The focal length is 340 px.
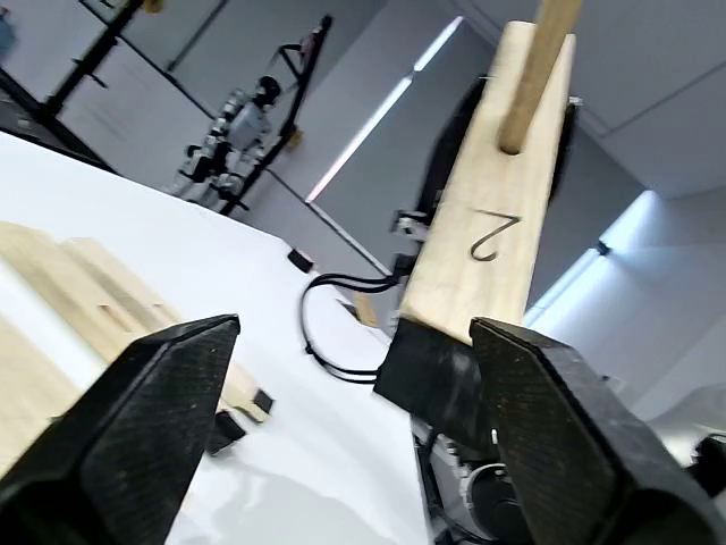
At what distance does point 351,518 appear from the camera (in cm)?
32.5

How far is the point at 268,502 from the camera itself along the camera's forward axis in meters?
0.27

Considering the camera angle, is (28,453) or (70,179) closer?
(28,453)

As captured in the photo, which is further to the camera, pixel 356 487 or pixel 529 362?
pixel 356 487

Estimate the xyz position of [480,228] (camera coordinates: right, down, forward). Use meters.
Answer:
(0.063, -0.037, 0.183)

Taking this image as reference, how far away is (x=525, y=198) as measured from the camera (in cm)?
19.0

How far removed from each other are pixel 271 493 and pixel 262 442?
52 millimetres

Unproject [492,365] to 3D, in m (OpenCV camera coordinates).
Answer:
(0.033, 0.017, 0.087)

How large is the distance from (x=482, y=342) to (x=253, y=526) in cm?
23.4

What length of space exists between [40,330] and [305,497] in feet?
0.79

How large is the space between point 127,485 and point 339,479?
13.57 inches

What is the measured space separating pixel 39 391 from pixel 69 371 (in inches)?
1.15

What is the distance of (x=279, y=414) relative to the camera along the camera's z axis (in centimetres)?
37.4

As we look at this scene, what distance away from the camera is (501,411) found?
0.08 m

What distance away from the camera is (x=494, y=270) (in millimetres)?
173

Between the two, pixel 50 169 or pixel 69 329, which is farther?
pixel 50 169

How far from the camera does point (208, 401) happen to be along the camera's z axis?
0.275 ft

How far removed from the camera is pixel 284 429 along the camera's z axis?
360mm

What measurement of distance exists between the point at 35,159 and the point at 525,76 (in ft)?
1.82

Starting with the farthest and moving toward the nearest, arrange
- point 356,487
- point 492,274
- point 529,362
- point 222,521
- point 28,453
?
1. point 356,487
2. point 222,521
3. point 492,274
4. point 529,362
5. point 28,453

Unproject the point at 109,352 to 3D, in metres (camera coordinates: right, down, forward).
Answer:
(-0.189, 0.041, 0.259)

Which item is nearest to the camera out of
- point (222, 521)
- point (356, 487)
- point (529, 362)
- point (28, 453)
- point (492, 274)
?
point (28, 453)

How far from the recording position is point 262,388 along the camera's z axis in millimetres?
392
